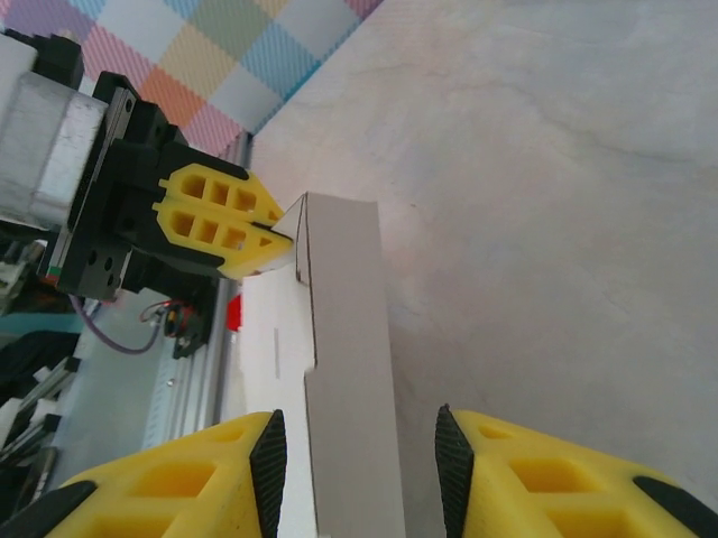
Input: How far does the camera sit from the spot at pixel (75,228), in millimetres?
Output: It's roughly 184 mm from the lens.
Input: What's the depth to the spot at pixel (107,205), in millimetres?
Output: About 189 mm.
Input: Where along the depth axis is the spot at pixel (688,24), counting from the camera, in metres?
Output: I'd estimate 0.242 m.
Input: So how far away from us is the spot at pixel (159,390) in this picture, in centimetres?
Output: Maybe 53.5 cm.
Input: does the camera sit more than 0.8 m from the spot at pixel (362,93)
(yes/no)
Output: no
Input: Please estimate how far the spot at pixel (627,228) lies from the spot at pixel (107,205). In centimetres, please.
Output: Estimated: 24.5 cm.
